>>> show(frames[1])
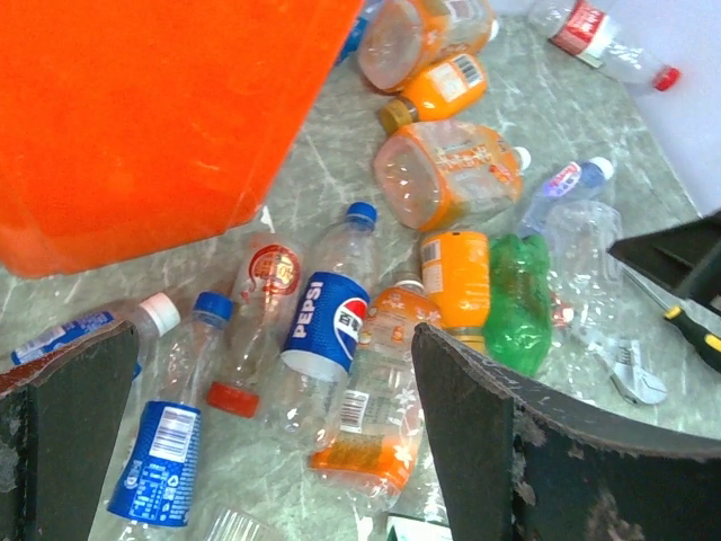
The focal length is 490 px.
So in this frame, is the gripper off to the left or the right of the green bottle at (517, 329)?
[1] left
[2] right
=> [1] left
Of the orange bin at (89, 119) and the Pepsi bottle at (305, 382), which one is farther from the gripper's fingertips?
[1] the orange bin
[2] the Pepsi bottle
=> [2] the Pepsi bottle
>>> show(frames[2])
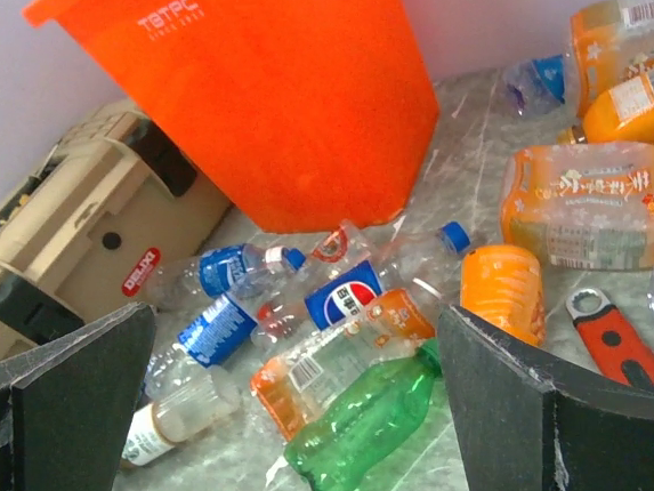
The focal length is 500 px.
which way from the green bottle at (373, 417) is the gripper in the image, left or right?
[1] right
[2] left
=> [2] left
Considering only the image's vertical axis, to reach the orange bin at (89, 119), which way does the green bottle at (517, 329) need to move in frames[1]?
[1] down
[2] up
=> [2] up
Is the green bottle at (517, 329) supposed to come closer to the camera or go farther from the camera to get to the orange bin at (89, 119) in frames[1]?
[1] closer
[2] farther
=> [1] closer
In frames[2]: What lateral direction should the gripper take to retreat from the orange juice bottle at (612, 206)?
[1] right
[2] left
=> [2] left
